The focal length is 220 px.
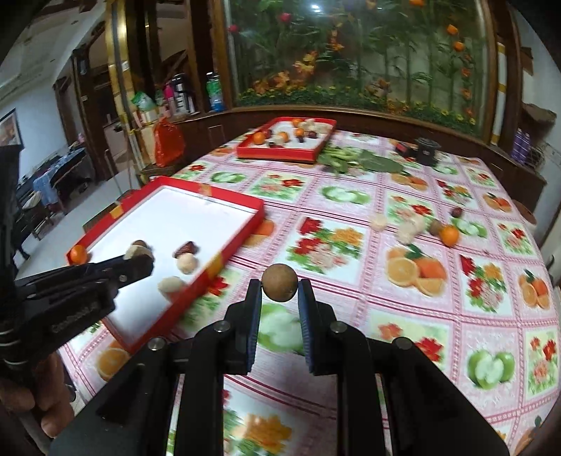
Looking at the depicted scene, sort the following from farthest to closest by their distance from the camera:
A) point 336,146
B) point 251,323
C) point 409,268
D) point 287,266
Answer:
1. point 336,146
2. point 409,268
3. point 287,266
4. point 251,323

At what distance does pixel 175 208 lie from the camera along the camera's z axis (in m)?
0.352

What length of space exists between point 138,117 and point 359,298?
219.8 cm

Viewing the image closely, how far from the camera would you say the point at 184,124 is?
134.6 cm

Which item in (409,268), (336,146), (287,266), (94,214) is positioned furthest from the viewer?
(94,214)

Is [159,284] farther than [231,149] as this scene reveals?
No

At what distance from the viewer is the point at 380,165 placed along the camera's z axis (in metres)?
0.438

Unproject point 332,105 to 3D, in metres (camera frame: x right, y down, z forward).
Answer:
(0.324, -0.769, 1.175)

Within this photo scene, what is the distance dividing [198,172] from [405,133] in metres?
1.158

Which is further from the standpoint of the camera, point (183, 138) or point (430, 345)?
point (183, 138)

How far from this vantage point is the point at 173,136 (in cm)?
132.0

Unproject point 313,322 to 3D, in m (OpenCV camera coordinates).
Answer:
(0.014, 0.039, 0.083)

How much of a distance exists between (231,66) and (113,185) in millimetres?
2538

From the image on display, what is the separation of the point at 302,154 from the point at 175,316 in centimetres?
38.9

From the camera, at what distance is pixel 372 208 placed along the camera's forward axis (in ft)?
1.063

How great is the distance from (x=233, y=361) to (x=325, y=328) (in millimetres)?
39

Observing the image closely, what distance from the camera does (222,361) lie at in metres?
0.064

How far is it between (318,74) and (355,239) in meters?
1.267

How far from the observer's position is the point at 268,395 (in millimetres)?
140

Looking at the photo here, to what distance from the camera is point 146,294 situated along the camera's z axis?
0.217 metres

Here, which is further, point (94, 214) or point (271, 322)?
point (94, 214)

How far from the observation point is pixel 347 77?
1.053 m

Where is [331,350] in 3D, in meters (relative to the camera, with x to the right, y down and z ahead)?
(0.019, 0.045, 0.069)
